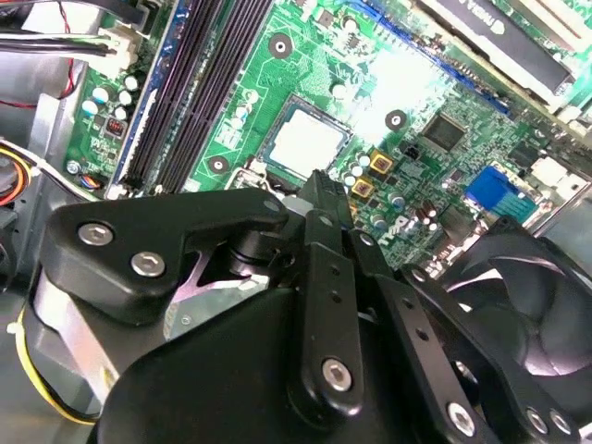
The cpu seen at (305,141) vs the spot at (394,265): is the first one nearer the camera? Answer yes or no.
Yes.
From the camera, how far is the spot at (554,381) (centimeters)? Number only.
14.1
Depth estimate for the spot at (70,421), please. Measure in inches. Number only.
8.4
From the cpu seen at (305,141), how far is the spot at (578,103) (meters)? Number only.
0.151
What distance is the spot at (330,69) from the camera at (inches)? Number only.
7.6
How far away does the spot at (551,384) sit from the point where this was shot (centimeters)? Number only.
14.1
